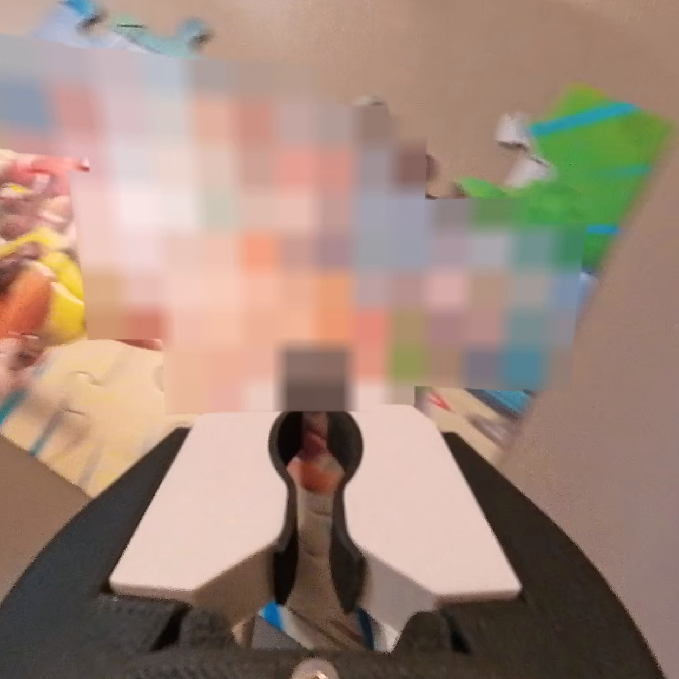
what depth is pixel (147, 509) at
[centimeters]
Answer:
7.1 cm.
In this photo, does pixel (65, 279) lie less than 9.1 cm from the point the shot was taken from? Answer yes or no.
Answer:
No.
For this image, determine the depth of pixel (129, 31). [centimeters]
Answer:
20.9 cm.
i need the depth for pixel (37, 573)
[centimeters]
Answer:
6.0 cm.
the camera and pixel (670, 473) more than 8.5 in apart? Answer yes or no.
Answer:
No.
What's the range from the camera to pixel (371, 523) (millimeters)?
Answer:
71 mm.
